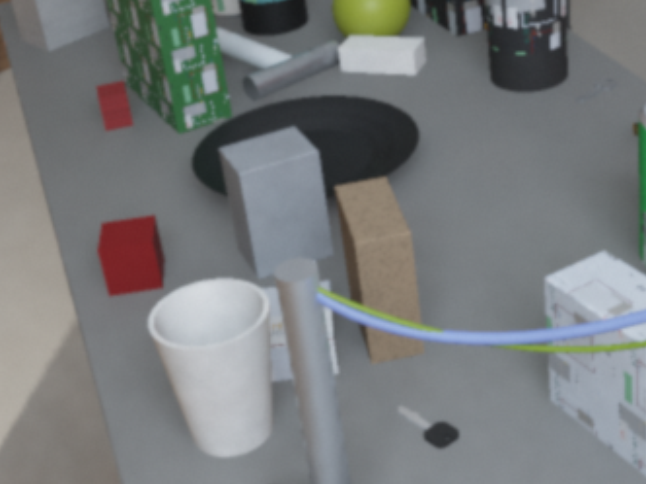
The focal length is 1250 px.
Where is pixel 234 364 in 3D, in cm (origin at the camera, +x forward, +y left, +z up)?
(75.3, 5.3, -7.3)

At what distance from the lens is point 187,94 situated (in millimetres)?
1194

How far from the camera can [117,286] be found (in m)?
0.97

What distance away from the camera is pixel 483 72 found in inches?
48.86

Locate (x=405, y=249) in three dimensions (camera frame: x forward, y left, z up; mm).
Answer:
(816, -54, -5)

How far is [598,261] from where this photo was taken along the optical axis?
0.76 metres

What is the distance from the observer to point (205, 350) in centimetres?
74.1

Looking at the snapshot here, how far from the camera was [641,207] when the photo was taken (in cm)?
89.2

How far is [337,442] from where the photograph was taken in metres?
0.67

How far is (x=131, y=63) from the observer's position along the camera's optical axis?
1.28 m

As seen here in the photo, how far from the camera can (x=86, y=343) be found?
92.5 centimetres
